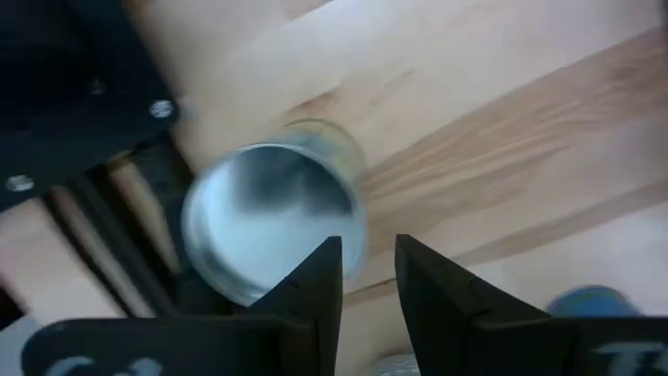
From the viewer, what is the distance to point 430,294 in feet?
0.248

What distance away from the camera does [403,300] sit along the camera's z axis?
0.317 ft

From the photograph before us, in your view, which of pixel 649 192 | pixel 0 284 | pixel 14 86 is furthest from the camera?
pixel 0 284

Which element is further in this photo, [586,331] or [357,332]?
[357,332]

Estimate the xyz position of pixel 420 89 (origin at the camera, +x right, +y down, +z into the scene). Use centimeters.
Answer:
(5.0, -6.2, 20.3)

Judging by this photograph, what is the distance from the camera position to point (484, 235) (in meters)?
0.231

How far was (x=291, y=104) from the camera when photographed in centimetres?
21.1

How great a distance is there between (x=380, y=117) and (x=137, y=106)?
0.470 ft

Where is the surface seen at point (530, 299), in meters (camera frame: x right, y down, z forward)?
(0.141, 0.078, 0.244)

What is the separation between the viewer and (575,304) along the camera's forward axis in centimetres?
23.3

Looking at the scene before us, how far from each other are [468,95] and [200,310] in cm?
20.9

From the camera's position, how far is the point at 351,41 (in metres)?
0.197

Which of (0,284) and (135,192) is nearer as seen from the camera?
(135,192)

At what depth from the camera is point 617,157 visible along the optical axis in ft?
0.681

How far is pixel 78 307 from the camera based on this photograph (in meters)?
0.266

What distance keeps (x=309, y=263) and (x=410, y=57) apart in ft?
0.519

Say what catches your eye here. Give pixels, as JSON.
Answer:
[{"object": "silver-topped can", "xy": [270, 226]}]

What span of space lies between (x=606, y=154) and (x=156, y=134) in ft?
0.904
